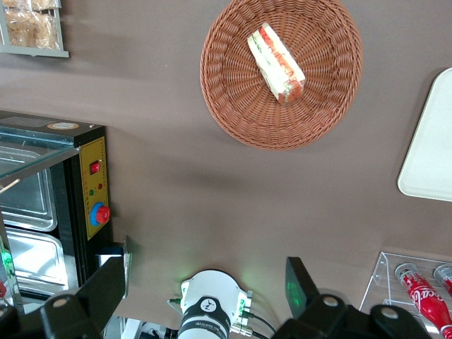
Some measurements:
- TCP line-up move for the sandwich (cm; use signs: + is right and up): (10, 19)
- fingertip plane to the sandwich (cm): 33
